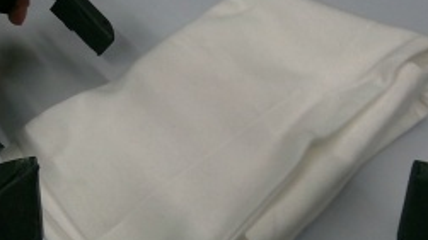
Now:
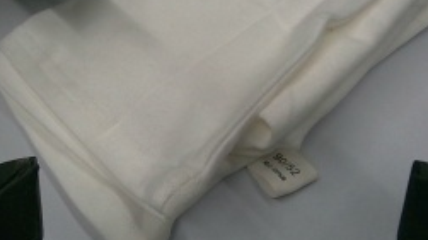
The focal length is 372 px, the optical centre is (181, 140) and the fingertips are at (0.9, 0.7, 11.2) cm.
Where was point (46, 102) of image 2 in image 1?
[57, 198]
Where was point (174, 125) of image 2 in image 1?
[171, 231]
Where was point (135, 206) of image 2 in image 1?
out of view
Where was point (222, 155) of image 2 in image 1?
out of view
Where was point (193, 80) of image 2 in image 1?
[190, 185]
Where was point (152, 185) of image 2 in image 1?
out of view
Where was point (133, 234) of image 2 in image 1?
out of view
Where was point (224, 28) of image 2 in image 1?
[219, 131]
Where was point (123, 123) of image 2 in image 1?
[125, 224]
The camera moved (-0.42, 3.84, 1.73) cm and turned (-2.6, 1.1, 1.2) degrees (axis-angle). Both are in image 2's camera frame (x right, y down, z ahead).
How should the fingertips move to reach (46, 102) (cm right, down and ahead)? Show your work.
Match in image 1: (57, 198)
Lens distortion: small
With the camera's turn undone = (57, 198) rotated by (2.6, -1.1, -1.2) degrees = (51, 184)
Shift in y = 184 − 102 = 82 px
Pixels from centre = 184 − 140 = 44 px
Depth = (focal length × move down − pixels from centre × move ahead) ÷ shift = (372 × 3.84 − 44 × 1.73) ÷ 82 = (1428.48 − 76.12) ÷ 82 = 1352.36 ÷ 82 = 16.5 cm
Right of the camera = (x − centre x) × depth ÷ focal length = (46 − 181) × 16.5 ÷ 372 = -6.0 cm
Down from the camera = (y − centre y) × depth ÷ focal length = (102 − 140) × 16.5 ÷ 372 = -1.7 cm
From the fingertips = (right, down, depth) − fingertips = (-6.0, -1.7, 16.5) − (0.9, 0.7, 11.2) = (-6.9, -2.4, 5.3) cm
Would the fingertips close on that exact spot? no
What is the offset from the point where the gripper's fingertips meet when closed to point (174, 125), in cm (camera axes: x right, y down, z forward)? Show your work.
Match in image 1: (171, 231)
Lens distortion: small
With the camera's turn undone = (171, 231) rotated by (2.6, -1.1, -1.2) degrees = (166, 214)
Shift in y = 214 − 125 = 89 px
Pixels from centre = 214 − 140 = 74 px
Depth = (focal length × move down − pixels from centre × move ahead) ÷ shift = (372 × 3.84 − 74 × 1.73) ÷ 89 = (1428.48 − 128.02) ÷ 89 = 1300.46 ÷ 89 = 14.6 cm
Right of the camera = (x − centre x) × depth ÷ focal length = (174 − 181) × 14.6 ÷ 372 = -0.3 cm
Down from the camera = (y − centre y) × depth ÷ focal length = (125 − 140) × 14.6 ÷ 372 = -0.6 cm
From the fingertips = (right, down, depth) − fingertips = (-0.3, -0.6, 14.6) − (0.9, 0.7, 11.2) = (-1.2, -1.3, 3.4) cm
Would the fingertips close on that exact spot? no
